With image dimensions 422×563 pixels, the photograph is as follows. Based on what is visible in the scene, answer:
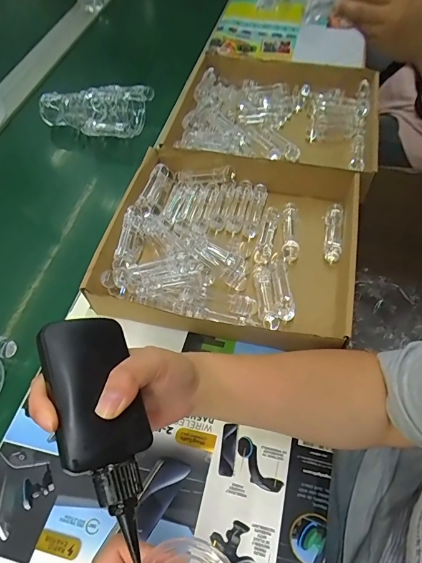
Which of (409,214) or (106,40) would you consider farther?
(106,40)

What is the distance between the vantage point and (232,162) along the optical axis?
58.2cm

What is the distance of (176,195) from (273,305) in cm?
23.9

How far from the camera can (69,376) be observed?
225mm

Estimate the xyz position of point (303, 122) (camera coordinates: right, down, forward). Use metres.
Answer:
(0.167, -0.281, 0.715)

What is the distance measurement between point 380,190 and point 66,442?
768mm

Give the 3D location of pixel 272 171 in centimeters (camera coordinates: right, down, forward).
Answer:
(9.0, -15.9, 58.0)

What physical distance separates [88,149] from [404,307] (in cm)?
82.5

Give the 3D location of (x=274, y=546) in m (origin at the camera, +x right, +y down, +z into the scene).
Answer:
(0.058, 0.242, 0.336)

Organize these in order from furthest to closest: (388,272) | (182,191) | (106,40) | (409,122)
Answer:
1. (106,40)
2. (388,272)
3. (409,122)
4. (182,191)

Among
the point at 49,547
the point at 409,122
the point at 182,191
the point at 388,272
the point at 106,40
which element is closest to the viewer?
the point at 49,547

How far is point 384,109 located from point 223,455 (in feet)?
2.630

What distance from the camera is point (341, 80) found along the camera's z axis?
720mm

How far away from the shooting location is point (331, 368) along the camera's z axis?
360 mm

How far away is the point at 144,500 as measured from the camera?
36.1cm

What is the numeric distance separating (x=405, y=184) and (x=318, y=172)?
304mm

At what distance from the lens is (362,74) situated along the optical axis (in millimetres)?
711

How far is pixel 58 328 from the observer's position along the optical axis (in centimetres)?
23.8

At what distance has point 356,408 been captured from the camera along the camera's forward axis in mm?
349

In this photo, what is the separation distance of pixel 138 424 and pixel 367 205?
74.7 cm

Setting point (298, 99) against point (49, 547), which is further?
point (298, 99)

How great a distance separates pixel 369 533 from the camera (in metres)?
0.429

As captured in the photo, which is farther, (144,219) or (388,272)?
(388,272)
